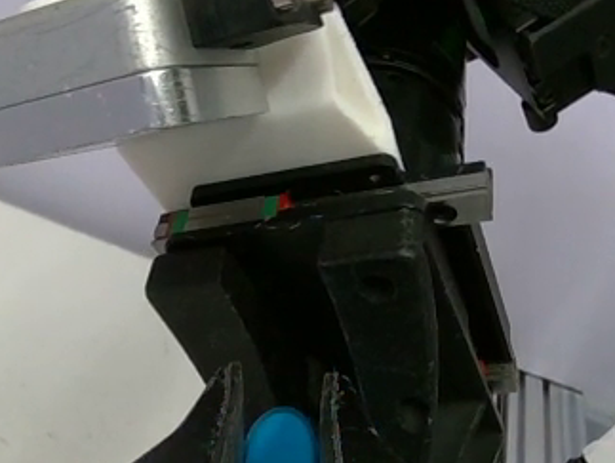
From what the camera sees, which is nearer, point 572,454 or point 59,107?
point 59,107

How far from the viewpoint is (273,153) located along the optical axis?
0.543 ft

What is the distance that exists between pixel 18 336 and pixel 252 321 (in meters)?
0.575

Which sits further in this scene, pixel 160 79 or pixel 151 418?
pixel 151 418

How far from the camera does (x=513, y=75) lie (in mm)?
234

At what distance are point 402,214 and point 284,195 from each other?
0.100ft

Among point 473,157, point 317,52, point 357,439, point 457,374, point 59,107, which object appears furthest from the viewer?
point 473,157

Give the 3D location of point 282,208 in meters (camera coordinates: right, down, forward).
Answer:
(-0.005, -0.005, 0.165)

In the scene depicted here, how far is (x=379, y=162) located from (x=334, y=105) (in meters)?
0.017

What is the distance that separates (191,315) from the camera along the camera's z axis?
167mm

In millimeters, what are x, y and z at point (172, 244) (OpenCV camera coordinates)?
(-31, 3, 172)

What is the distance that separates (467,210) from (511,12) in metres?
0.085

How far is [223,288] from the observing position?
16.1 cm

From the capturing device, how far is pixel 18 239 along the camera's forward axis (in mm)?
798

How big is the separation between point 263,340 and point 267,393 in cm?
1.3

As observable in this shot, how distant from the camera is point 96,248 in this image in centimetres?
82.4

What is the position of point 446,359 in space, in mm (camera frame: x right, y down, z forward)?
(34, 32, 182)

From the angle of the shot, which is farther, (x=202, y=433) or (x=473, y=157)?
(x=473, y=157)

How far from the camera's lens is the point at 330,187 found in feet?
0.546

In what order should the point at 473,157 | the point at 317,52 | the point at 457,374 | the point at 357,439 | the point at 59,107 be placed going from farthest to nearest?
the point at 473,157 → the point at 457,374 → the point at 317,52 → the point at 59,107 → the point at 357,439

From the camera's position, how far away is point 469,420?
194mm

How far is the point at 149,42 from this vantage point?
0.391 ft

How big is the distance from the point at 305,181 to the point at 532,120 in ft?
0.347
